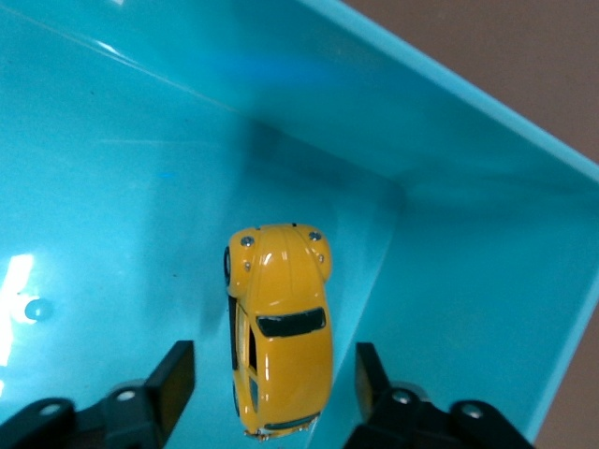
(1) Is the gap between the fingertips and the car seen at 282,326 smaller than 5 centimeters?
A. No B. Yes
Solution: B. Yes
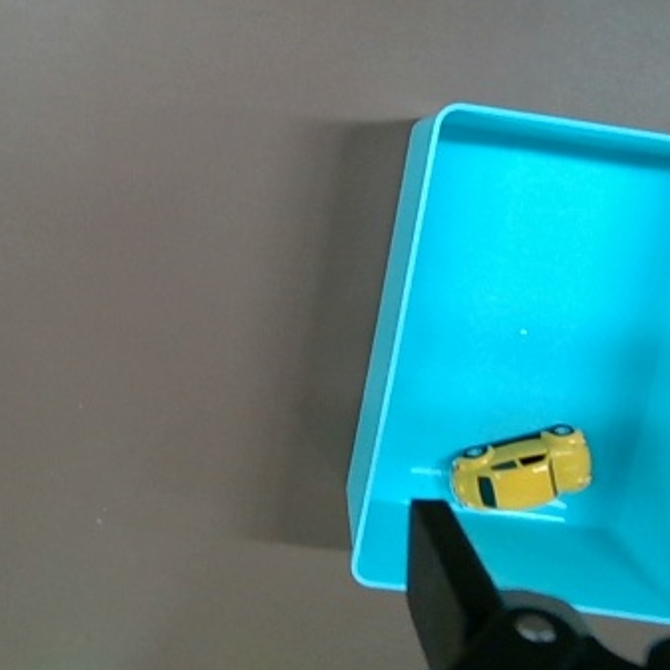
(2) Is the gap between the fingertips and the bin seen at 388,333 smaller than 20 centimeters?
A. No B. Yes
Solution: A. No
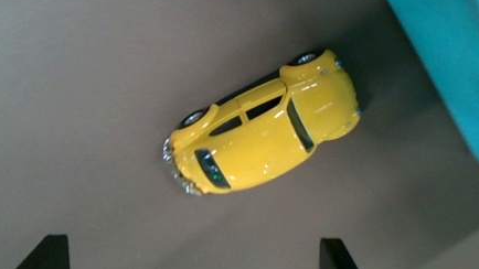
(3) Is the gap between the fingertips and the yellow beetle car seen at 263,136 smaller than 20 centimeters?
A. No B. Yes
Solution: B. Yes
